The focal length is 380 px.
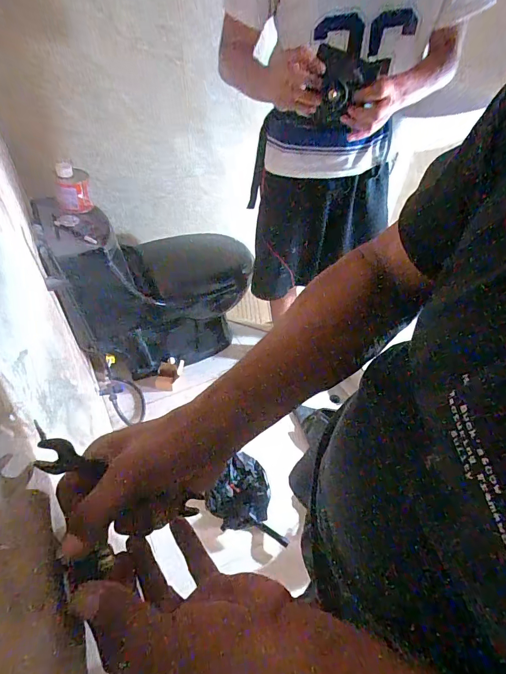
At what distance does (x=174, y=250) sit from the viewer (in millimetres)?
1317

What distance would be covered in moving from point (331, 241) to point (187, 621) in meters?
1.04

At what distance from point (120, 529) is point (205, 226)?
1659 mm

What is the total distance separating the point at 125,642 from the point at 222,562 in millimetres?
1030

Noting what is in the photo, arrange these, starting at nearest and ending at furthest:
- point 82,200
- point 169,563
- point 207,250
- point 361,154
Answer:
1. point 169,563
2. point 361,154
3. point 82,200
4. point 207,250

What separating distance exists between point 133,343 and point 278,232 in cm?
63.2

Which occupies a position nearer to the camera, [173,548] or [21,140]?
[173,548]

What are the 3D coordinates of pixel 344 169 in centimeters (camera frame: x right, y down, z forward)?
(22.7, -41.7, 94.5)

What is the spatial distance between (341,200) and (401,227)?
0.76 meters

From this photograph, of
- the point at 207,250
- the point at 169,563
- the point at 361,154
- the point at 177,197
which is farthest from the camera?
the point at 177,197

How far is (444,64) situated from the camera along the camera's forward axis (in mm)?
761

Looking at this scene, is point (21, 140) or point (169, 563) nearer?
point (169, 563)

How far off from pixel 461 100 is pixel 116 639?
1.50 m

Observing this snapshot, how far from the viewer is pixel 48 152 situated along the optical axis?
1097 millimetres

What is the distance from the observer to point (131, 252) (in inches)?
48.23

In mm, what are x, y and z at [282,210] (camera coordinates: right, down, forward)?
(80, -341, 1027)

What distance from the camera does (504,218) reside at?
1.015 feet

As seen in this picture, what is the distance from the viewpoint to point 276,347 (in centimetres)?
36.6

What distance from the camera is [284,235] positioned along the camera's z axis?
110.2 cm

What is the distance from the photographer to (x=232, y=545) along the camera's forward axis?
1.21 meters

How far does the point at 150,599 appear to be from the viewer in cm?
29.5

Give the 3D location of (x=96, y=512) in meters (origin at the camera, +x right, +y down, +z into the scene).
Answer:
(-0.128, 0.143, 0.310)

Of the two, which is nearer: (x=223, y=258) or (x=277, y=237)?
(x=277, y=237)
